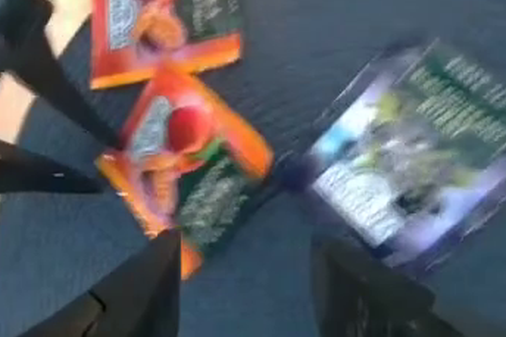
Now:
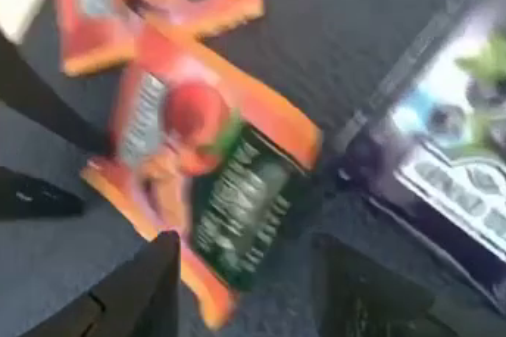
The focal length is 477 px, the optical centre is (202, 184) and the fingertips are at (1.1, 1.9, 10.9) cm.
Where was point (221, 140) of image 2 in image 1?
[204, 149]
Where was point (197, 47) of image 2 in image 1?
[193, 81]
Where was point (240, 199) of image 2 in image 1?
[214, 193]
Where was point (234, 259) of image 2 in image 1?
[204, 234]
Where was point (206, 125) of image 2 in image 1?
[195, 137]
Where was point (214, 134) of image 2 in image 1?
[199, 144]
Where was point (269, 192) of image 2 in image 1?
[235, 189]
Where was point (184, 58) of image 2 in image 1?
[183, 88]
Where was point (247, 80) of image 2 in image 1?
[227, 107]
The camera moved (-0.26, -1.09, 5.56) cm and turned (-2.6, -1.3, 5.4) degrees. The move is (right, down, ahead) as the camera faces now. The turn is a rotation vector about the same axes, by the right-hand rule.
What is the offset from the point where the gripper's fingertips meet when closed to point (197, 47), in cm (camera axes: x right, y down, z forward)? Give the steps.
In image 1: (193, 81)
Lens distortion: small
Corrected for the turn = (193, 81) rotated by (2.6, 1.3, -5.4) degrees = (193, 59)
Disparity in y = 59 - 47 = 12 px
Pixels from centre = 59 - 184 = -125 px
Depth = (focal length · move down - pixels from centre · move ahead) / disparity = (477 · (-1.09) - (-125) · 5.56) / 12 = (-519.93 - (-695)) / 12 = 175.07 / 12 = 14.6 cm
Right of the camera = (x - centre x) · depth / focal length = (197 - 202) · 14.6 / 477 = -0.2 cm
Down from the camera = (y - centre y) · depth / focal length = (47 - 184) · 14.6 / 477 = -4.2 cm
From the fingertips = (right, down, depth) - fingertips = (-0.2, -4.2, 14.6) - (1.1, 1.9, 10.9) = (-1.3, -6.1, 3.7) cm
Between the fingers? no
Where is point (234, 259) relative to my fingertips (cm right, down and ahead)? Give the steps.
In image 1: (204, 234)
Lens distortion: small
Corrected for the turn = (204, 234) rotated by (2.6, 1.3, -5.4) degrees = (218, 211)
Disparity in y = 211 - 259 = -48 px
Pixels from centre = 211 - 184 = 27 px
Depth = (focal length · move down - pixels from centre · move ahead) / disparity = (477 · (-1.09) - 27 · 5.56) / (-48) = (-519.93 - 150.12) / (-48) = -670.05 / (-48) = 14.0 cm
Right of the camera = (x - centre x) · depth / focal length = (234 - 202) · 14.0 / 477 = 0.9 cm
Down from the camera = (y - centre y) · depth / focal length = (259 - 184) · 14.0 / 477 = 2.2 cm
From the fingertips = (right, down, depth) - fingertips = (0.9, 2.2, 14.0) - (1.1, 1.9, 10.9) = (-0.2, 0.3, 3.1) cm
Between the fingers? no
